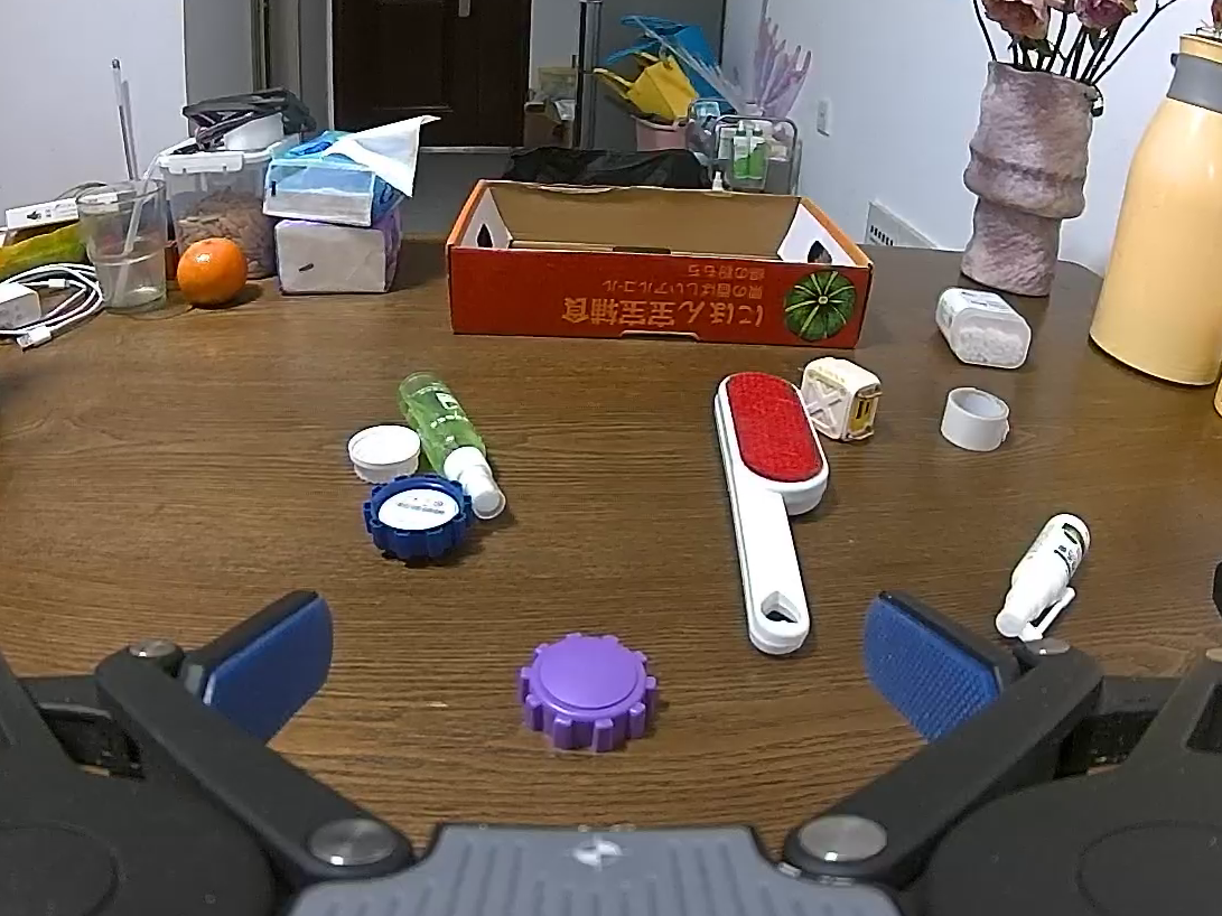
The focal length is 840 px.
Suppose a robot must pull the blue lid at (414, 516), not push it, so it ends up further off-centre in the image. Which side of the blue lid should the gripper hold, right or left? left
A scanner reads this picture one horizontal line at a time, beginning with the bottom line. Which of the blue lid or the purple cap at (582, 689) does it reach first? the purple cap
